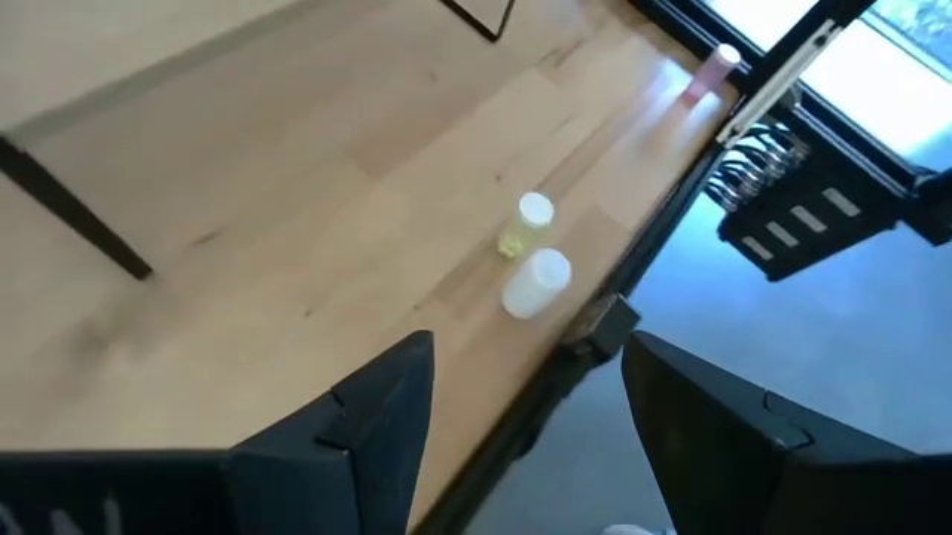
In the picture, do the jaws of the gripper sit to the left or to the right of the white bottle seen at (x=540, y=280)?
left
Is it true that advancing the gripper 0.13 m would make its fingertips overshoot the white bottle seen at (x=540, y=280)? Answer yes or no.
no
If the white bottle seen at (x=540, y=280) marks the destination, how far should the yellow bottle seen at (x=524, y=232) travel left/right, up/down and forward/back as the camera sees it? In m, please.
0.007 right, 0.035 down, 0.040 back
